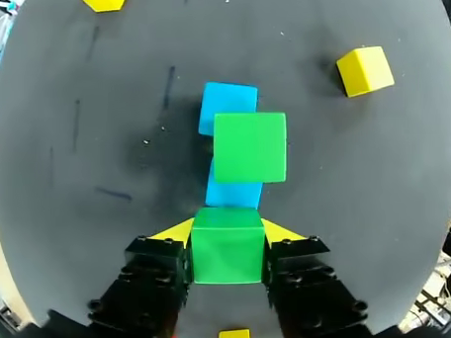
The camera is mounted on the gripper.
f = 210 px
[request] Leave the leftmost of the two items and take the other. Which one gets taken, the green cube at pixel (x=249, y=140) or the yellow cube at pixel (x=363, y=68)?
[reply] the yellow cube
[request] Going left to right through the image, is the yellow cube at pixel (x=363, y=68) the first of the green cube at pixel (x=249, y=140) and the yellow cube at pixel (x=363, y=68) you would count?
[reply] no
